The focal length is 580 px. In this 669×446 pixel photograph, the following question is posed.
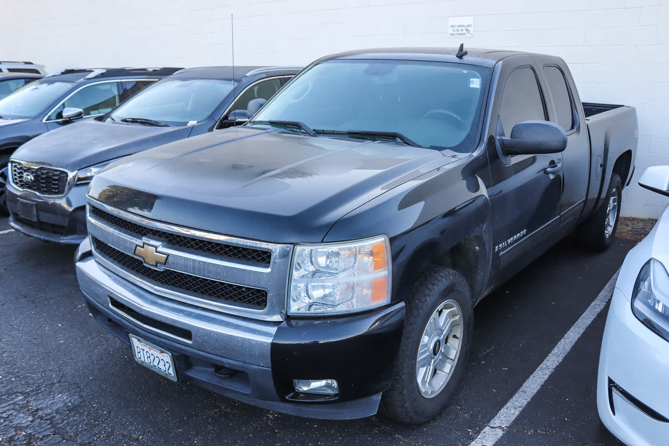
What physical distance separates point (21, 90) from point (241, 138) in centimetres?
586

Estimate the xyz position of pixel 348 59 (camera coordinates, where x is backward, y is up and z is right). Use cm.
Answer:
(-414, 117, 10)

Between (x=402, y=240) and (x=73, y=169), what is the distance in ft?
11.0

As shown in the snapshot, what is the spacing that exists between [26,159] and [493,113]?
156 inches

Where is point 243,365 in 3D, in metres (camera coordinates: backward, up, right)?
(-2.36, -0.58, -0.37)

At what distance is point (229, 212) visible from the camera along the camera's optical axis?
7.89ft

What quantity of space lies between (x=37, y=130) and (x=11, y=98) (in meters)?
1.45

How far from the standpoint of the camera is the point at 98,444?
2797 mm

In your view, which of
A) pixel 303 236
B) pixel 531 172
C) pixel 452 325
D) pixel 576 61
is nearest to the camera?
pixel 303 236

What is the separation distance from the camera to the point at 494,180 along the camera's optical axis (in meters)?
3.26

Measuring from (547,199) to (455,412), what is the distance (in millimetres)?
1640

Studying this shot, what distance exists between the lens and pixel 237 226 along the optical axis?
7.78ft

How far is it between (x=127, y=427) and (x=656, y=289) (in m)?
2.54

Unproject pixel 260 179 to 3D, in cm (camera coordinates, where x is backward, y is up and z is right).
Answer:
(-270, 20, -34)

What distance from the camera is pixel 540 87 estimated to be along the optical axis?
4137 mm

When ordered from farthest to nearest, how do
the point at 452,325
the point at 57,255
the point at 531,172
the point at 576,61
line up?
1. the point at 576,61
2. the point at 57,255
3. the point at 531,172
4. the point at 452,325

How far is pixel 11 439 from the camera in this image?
2861 millimetres

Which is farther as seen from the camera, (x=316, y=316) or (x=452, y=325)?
(x=452, y=325)

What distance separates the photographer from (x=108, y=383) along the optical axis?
3.32m

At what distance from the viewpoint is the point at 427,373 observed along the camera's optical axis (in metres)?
2.88

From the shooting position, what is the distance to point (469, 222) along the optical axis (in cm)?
296

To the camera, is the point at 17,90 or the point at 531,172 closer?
the point at 531,172

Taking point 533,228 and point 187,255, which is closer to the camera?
point 187,255
